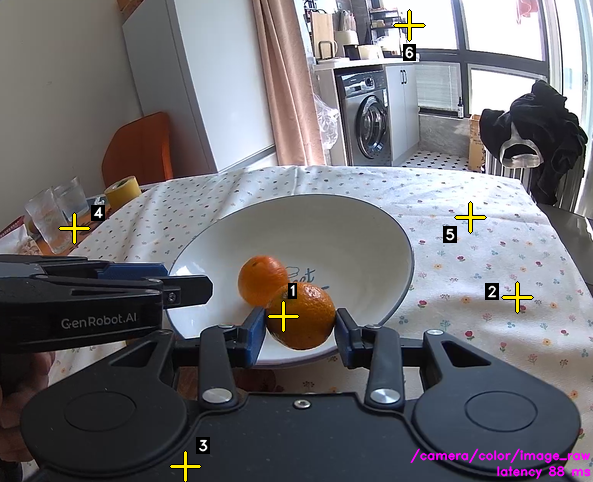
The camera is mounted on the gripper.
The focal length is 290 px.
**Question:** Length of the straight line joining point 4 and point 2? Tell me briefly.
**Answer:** Close to 800mm.

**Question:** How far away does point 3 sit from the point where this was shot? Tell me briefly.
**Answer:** Looks like 35mm.

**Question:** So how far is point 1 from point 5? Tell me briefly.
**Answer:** Just about 266mm.

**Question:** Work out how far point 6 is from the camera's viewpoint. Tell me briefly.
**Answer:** Looks like 1967mm.

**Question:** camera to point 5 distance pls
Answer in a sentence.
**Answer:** It's roughly 284mm from the lens.

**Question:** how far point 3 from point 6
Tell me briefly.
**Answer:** 3033mm

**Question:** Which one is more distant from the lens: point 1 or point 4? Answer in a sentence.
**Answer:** The more distant is point 4.

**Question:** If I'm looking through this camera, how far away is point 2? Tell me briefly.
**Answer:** Close to 182mm.

